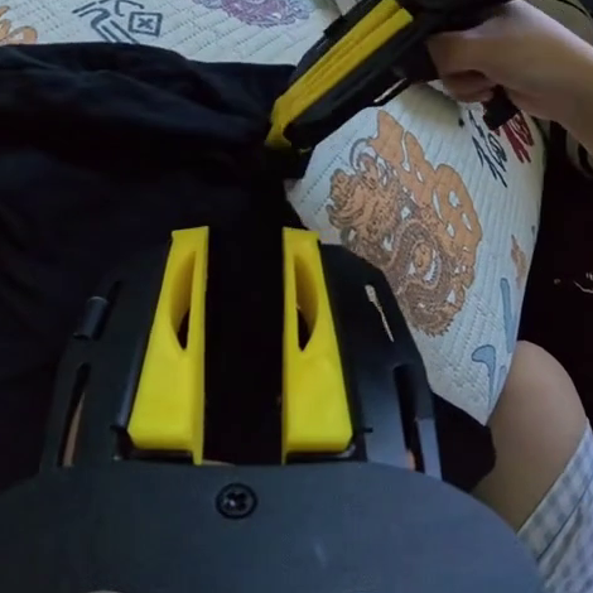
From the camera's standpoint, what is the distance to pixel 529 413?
0.336 meters

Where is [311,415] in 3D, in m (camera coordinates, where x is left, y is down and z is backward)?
(-0.003, 0.025, -0.073)

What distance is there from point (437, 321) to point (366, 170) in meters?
0.149

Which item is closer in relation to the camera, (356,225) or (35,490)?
(35,490)

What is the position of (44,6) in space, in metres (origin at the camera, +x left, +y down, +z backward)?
(0.201, -0.226, -0.170)

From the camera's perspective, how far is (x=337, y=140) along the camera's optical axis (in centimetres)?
28.9

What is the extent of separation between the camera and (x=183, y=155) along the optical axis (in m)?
0.204

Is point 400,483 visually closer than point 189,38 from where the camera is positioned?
Yes

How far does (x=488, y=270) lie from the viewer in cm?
37.0

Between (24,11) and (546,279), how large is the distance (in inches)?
32.15

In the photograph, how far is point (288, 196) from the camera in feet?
0.824

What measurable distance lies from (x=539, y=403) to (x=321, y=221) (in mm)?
314

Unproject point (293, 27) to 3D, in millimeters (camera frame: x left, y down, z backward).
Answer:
(-5, -276, -297)

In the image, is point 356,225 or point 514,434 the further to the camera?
point 514,434

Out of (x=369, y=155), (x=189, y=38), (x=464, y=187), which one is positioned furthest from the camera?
(x=464, y=187)

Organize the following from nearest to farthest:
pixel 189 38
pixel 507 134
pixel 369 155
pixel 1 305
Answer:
pixel 1 305, pixel 189 38, pixel 369 155, pixel 507 134

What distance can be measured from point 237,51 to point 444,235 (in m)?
0.266

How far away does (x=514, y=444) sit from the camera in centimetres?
33.2

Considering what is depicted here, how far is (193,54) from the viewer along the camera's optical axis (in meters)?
0.231

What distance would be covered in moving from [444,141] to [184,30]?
1.041 feet

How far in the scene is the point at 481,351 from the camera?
338 millimetres

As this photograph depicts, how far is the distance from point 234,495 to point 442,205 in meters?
0.358

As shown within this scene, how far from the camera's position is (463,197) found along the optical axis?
0.374m
